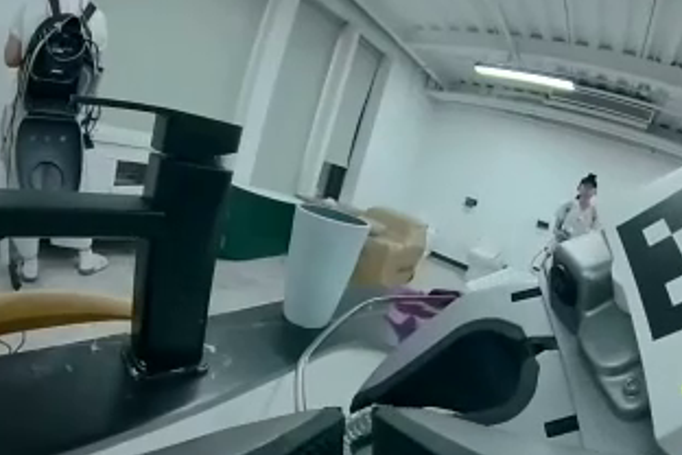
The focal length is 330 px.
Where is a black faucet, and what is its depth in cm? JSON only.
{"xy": [175, 219], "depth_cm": 18.0}
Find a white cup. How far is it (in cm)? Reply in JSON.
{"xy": [326, 239], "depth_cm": 30.8}
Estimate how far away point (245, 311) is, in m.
0.337
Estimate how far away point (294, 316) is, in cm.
34.1
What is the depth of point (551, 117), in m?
3.963
